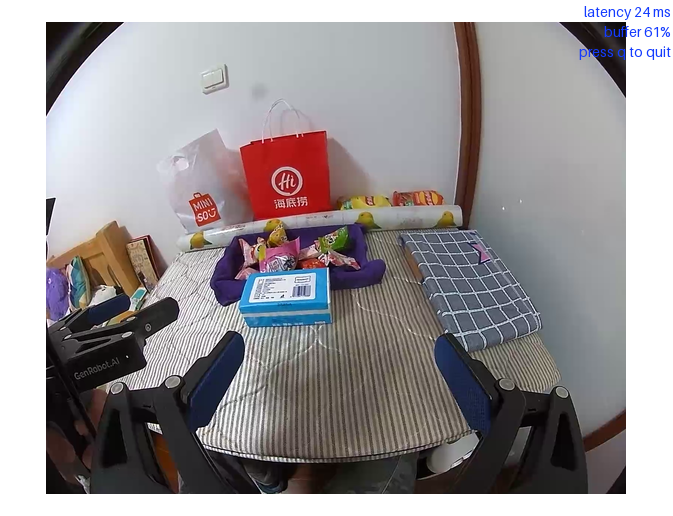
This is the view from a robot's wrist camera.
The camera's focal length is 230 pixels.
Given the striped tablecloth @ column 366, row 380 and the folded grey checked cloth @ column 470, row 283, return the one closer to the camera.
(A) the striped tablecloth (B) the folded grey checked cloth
A

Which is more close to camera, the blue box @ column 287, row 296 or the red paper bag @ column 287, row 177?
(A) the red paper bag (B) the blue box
B

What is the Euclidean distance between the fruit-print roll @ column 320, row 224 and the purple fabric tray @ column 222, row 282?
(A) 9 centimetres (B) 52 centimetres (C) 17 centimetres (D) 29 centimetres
D

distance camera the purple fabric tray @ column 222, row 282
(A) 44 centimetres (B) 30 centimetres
A

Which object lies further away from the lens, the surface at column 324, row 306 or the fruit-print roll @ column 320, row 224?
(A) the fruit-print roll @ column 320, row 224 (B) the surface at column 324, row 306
A

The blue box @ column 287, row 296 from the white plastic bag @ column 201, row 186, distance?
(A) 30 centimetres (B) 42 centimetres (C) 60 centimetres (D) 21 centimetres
B

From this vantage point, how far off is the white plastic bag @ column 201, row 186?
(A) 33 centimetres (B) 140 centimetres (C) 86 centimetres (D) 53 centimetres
D

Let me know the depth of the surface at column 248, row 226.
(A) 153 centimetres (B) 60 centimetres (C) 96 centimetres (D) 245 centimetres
B

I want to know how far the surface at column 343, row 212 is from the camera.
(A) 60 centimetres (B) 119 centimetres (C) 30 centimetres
A

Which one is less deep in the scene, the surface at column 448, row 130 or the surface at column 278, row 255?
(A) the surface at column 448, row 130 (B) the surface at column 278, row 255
B

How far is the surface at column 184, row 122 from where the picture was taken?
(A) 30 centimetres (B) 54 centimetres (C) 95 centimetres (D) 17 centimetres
B

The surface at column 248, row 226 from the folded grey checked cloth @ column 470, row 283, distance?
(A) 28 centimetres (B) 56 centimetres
B

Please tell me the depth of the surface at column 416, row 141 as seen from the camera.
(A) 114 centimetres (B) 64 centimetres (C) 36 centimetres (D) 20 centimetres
B

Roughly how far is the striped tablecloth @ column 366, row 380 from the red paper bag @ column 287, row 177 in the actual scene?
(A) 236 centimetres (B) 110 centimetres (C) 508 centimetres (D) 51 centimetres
D

